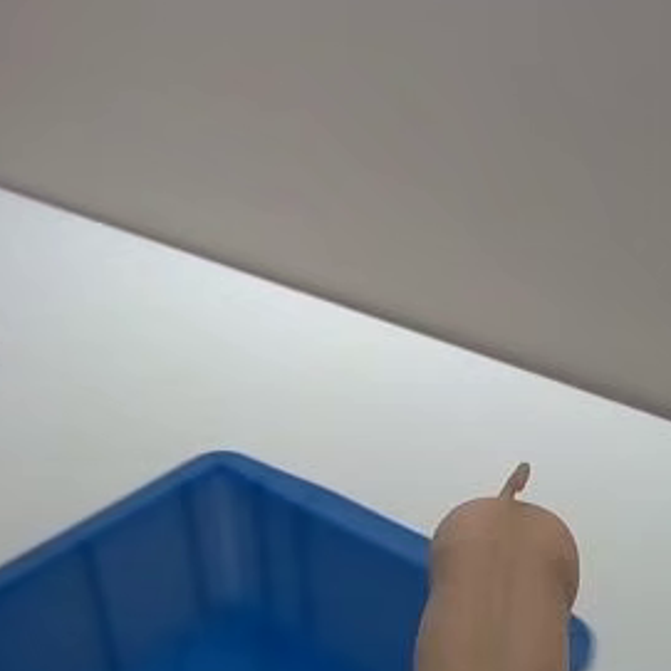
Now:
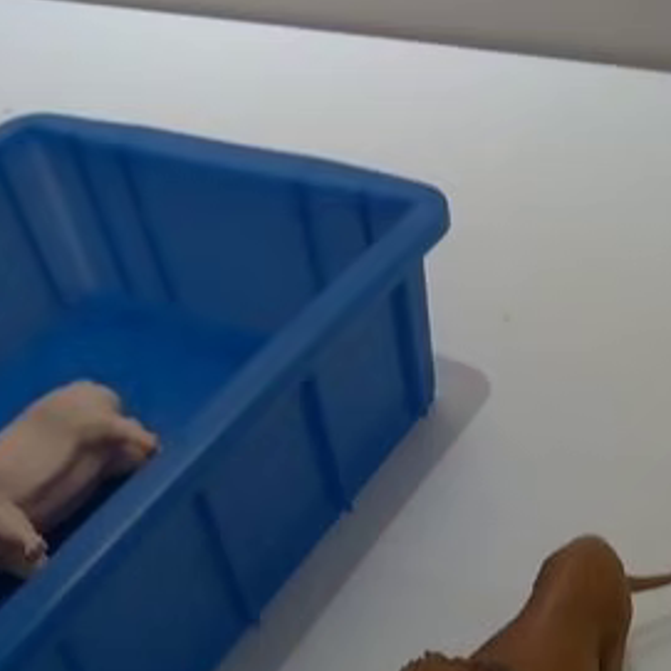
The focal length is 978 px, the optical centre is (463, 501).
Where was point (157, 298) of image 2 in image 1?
[293, 622]
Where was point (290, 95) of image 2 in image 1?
[433, 414]
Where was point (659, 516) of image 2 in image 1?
out of view
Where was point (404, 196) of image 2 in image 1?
hidden
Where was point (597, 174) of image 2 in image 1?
out of view
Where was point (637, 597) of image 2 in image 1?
out of view
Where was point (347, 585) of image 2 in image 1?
out of view
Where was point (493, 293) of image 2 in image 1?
out of view
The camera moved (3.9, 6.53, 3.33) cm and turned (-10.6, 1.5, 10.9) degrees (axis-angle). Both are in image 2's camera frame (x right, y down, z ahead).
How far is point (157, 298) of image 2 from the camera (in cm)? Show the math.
In image 1: (293, 622)
Lens distortion: small
Corrected for the turn = (293, 622) rotated by (10.6, -1.5, -10.9) degrees = (277, 474)
Disparity in y = 474 - 298 = 176 px
Pixels from centre = 474 - 501 = -27 px
Depth = (focal length * move down - pixels from centre * move ahead) / disparity = (978 * 6.53 - (-27) * 3.33) / 176 = (6386.34 - (-89.91)) / 176 = 6476.25 / 176 = 36.8 cm
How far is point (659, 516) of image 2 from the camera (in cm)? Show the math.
In image 1: out of view, so can't triangulate
Estimated depth ~ 28.9 cm
